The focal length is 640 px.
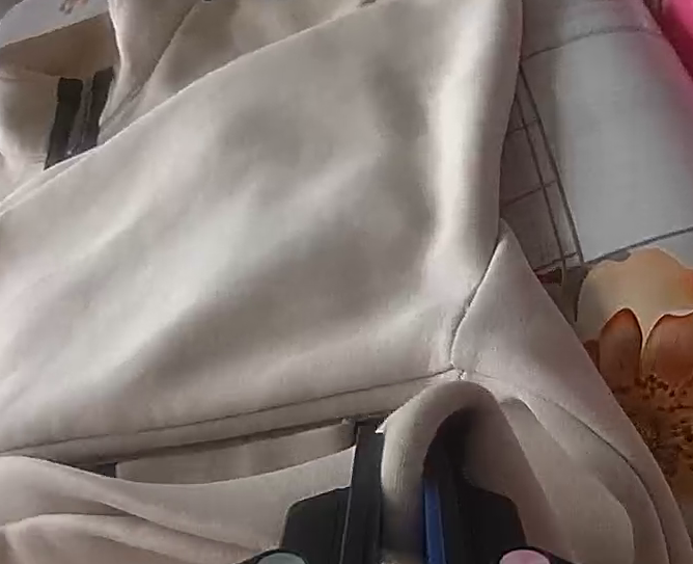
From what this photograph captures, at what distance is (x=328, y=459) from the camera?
0.175 metres

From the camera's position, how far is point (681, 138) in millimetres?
185

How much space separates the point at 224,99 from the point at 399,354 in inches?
6.12

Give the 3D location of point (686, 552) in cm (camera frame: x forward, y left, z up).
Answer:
(11.7, -7.4, -6.0)

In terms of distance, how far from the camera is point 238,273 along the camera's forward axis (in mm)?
221

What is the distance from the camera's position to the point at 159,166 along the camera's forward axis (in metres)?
0.279

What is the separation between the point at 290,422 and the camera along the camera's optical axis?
19.7cm

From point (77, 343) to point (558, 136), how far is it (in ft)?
0.676

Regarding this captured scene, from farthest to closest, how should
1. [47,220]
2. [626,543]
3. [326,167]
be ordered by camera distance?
[47,220]
[326,167]
[626,543]

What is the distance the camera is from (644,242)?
0.560 feet

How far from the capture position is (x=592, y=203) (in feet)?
0.611

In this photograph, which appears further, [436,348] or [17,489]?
[17,489]

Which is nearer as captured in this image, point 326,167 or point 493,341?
point 493,341

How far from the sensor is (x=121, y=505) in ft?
0.621

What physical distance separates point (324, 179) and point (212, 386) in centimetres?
8.3

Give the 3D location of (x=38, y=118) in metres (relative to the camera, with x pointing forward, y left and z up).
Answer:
(0.366, 0.198, 0.104)

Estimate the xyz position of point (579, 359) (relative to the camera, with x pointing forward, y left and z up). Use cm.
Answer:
(15.4, -5.9, -2.0)

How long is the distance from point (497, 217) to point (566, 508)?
0.313 ft

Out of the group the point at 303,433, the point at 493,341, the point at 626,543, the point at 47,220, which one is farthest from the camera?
the point at 47,220

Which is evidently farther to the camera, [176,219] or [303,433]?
[176,219]

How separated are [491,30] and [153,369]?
17.6cm

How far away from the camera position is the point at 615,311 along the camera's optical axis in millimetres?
166

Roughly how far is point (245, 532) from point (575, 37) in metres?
0.210
